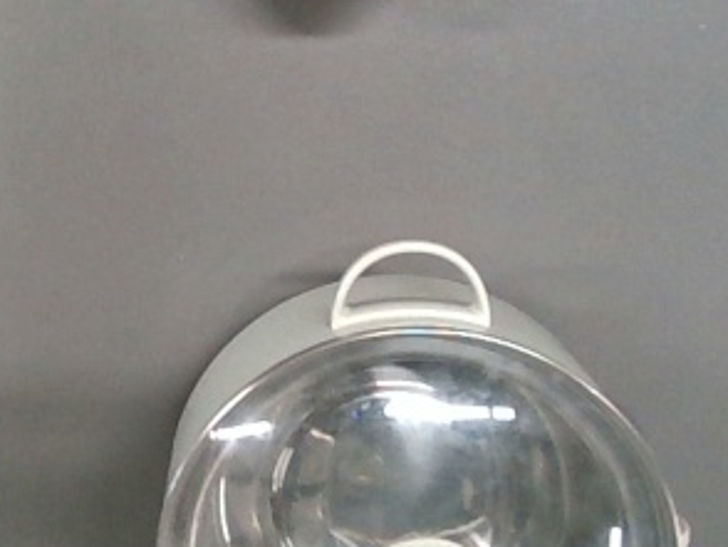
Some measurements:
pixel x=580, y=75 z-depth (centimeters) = 55.0
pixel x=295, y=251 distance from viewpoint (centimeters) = 54.9
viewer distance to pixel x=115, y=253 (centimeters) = 53.7
